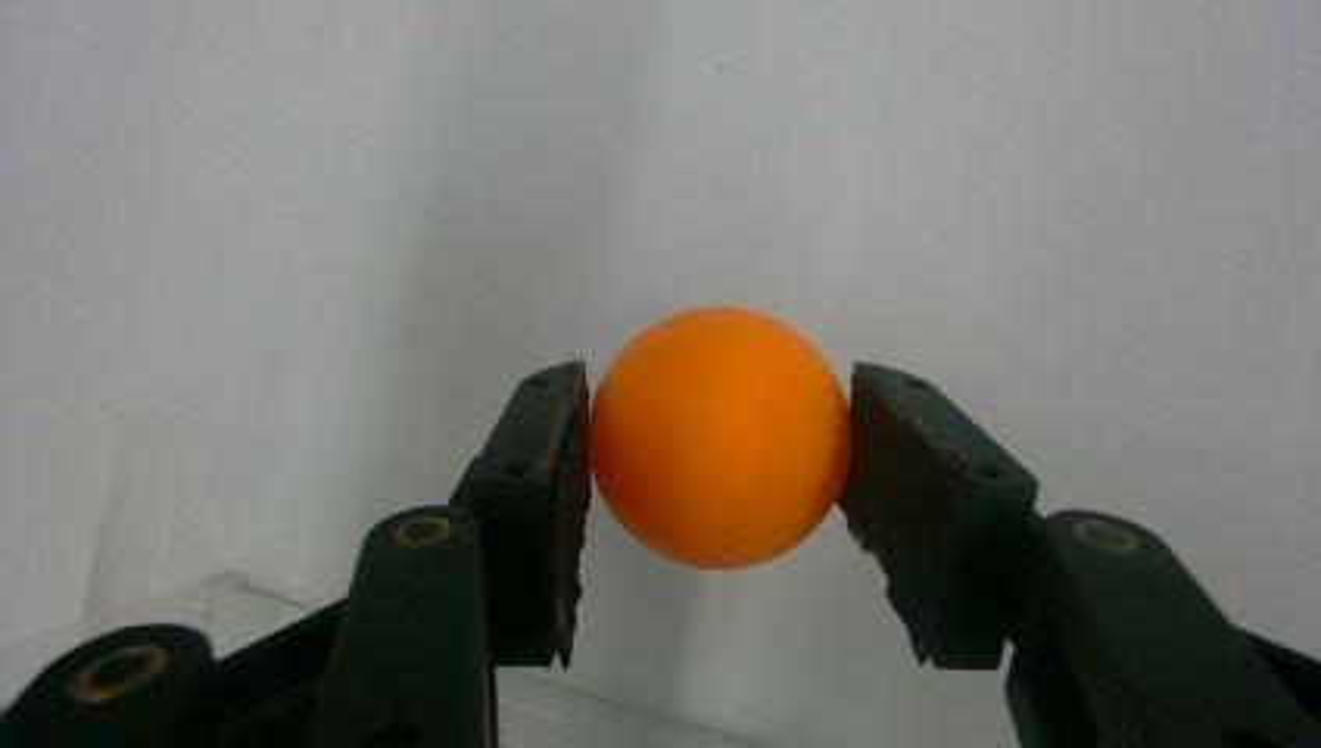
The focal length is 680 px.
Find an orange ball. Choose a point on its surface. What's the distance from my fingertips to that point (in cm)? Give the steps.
Where the fingertips would meet: pixel (718, 419), depth: about 11.4 cm
Orange ball: pixel (718, 434), depth: about 8.3 cm
Ahead = object depth - fingertip depth = 8.3 - 11.4 = -3.1 cm
Right of the fingertips: about -0.3 cm
Down from the fingertips: about 0.0 cm
Distance = sqrt(ahead^2 + right^2 + down^2) = sqrt((-3.1)^2 + (-0.3)^2 + 0.0^2) = 3.1 cm
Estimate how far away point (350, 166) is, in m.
0.210
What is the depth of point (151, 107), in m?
0.225
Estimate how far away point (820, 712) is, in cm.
18.1
